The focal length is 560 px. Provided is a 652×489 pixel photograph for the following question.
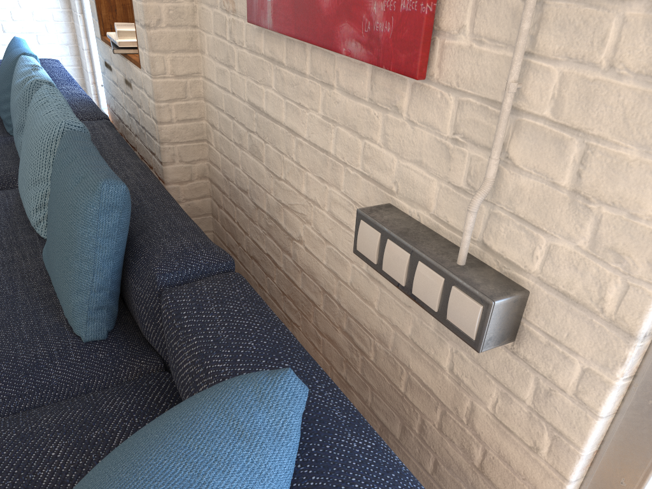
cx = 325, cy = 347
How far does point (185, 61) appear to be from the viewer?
190 cm

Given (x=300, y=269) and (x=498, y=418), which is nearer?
(x=498, y=418)

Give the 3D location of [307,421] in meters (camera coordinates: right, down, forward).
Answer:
(-0.03, 0.12, 0.93)

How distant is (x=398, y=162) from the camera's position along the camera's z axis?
1102mm

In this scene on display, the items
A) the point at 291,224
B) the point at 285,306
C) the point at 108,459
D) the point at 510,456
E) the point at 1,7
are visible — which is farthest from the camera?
the point at 1,7

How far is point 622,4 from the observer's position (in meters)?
0.65

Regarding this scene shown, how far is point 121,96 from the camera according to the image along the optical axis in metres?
2.37

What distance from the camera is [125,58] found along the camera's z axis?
7.05 ft

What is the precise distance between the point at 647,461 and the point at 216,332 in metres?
0.80

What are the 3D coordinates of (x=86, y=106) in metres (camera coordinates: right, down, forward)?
(-1.06, -1.07, 2.46)

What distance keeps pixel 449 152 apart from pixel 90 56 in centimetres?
389

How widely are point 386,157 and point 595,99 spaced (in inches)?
18.9

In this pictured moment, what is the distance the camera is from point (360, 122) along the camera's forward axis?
3.88 feet

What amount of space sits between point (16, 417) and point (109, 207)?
523 millimetres

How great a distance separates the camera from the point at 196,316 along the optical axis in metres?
1.20

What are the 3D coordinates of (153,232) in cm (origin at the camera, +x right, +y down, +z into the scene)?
(-46, -30, 147)

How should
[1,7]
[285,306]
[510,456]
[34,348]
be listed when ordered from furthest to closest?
[1,7], [285,306], [34,348], [510,456]

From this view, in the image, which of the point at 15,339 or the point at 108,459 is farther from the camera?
the point at 15,339

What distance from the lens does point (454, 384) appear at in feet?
3.69

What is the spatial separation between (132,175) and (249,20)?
2.03 ft

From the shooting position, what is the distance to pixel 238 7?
1.56 metres

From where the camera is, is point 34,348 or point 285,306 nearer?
point 34,348

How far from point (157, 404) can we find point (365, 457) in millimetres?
614
